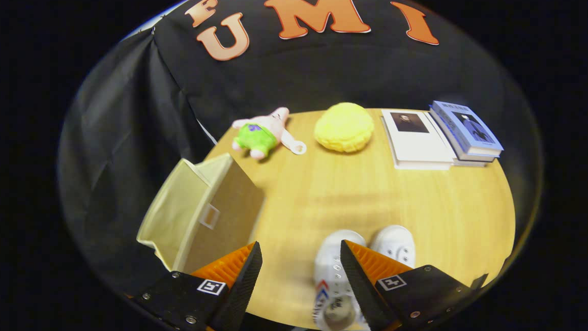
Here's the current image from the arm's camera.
Prompt: Calculate the distance from the point at [309, 145] to the tabletop @ [324, 199].
Response: Approx. 9 inches.

Prompt: Give me the range from the camera to the storage box @ [200, 217].
Response: Approx. 8 inches.

Prompt: depth of the tabletop @ [324, 199]
Response: Approx. 14 inches.

Prompt: Along the viewing direction, how far away is the point at [434, 162]?
Response: Approx. 12 inches.

Prompt: Which has the larger depth value, the plush toy @ [261, 133] or the yellow cushion @ [344, 126]?
Response: The plush toy.

Prompt: whether the point at [179, 220] is farther from the viewer than the point at [253, 62]
Write 1 for yes and 0 for no.
Response: 0

Prompt: Give the depth of the point at [407, 185] relative to the camera.
Response: Approx. 12 inches.

Prompt: From the camera's point of view, which is nearer: the point at [321, 214] or the point at [230, 244]?
Response: The point at [230, 244].

